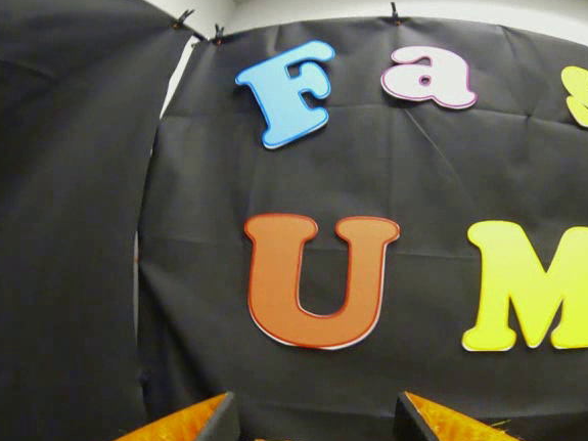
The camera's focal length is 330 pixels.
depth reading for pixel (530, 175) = 0.584 m
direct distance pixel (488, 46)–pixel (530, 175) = 0.483 m
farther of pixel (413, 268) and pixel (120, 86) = pixel (120, 86)
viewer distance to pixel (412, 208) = 0.648 m
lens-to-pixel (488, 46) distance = 0.693 m
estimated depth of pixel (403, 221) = 0.643 m
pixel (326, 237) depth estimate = 0.678 m
